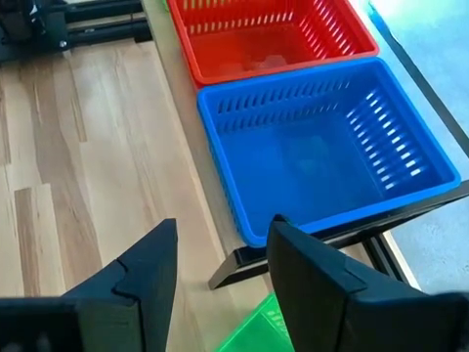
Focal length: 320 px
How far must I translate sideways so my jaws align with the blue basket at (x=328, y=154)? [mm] 116 right
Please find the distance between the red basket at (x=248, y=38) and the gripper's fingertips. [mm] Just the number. 337
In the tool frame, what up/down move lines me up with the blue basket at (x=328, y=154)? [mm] 32 down
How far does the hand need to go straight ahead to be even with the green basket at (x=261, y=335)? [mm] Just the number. 174
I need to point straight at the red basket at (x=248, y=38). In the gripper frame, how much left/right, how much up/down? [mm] 52 right and 77 up
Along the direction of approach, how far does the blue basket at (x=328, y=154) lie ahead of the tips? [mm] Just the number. 197
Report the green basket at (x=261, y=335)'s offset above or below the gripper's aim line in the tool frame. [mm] 237 down
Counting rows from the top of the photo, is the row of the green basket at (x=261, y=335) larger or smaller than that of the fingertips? larger
